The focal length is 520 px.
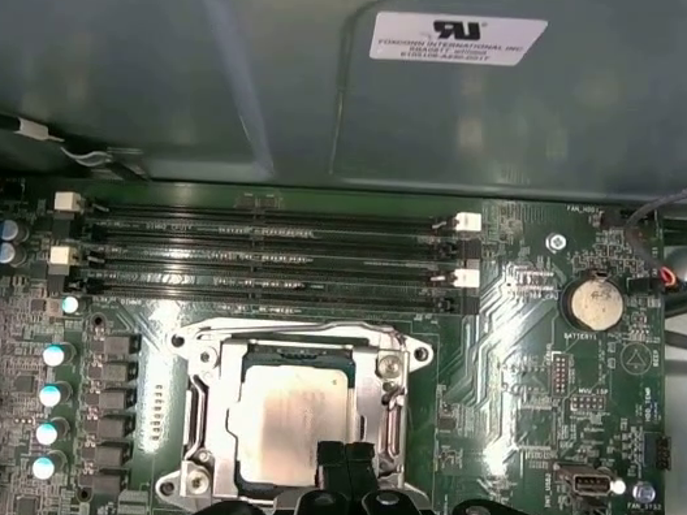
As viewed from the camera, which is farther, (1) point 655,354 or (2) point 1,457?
(1) point 655,354

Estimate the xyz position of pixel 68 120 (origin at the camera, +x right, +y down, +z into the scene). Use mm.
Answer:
(-85, -43, 154)

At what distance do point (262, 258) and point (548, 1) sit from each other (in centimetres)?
13.8

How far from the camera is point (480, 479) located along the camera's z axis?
19.8 cm

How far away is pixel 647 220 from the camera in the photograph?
0.21m

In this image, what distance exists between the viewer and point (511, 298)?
0.676ft

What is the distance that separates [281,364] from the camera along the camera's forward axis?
0.625 feet

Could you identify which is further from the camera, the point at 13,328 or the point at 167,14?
the point at 13,328

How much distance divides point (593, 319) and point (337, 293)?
0.322 ft

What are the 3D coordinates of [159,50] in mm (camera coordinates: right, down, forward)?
(-39, -44, 108)

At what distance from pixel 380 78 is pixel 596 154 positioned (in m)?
0.08

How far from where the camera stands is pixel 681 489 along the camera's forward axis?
0.21 metres

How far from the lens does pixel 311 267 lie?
20.0cm

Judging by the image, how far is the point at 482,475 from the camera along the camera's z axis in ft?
0.65

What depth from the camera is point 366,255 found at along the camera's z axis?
0.663ft

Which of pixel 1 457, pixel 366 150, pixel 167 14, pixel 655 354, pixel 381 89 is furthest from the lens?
pixel 655 354

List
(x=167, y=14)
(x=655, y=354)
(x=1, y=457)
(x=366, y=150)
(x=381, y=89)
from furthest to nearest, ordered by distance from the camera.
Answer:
(x=655, y=354), (x=1, y=457), (x=366, y=150), (x=381, y=89), (x=167, y=14)

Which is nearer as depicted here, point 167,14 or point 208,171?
point 167,14

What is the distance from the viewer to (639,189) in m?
0.20

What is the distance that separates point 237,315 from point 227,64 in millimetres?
109

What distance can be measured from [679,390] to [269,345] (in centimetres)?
17.1

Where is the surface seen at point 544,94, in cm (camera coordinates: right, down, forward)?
(4.5, -3.7, 11.9)

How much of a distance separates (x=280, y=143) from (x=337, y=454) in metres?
0.10
